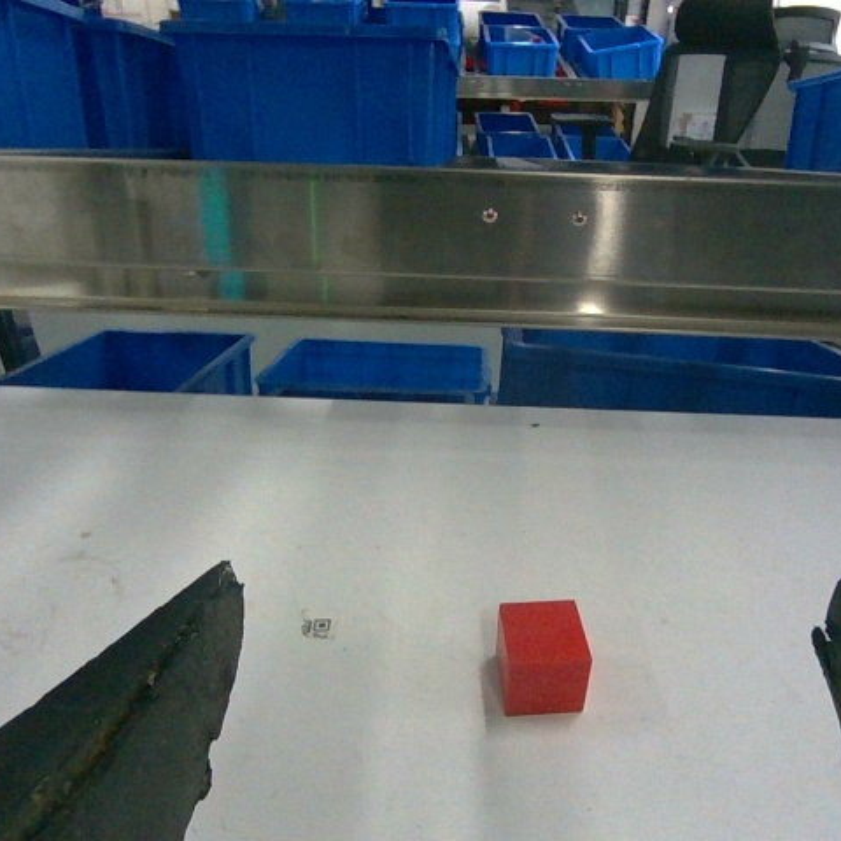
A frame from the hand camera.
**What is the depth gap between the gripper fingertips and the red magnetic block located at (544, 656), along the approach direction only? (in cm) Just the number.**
13.3

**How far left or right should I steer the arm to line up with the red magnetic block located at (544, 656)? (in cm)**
right by 2.0

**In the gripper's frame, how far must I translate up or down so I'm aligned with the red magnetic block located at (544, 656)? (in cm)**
down by 15.6

